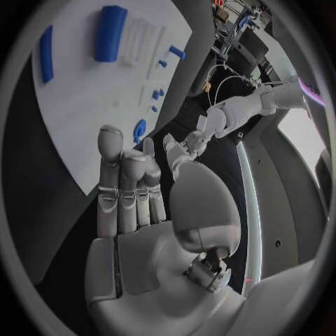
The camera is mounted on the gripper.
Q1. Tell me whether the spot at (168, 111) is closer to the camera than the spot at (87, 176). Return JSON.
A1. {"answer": false}

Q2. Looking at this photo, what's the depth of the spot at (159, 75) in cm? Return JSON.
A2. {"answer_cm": 22.5}

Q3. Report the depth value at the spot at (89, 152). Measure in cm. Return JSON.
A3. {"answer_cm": 16.4}

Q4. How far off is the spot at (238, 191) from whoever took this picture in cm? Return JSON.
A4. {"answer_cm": 150.2}

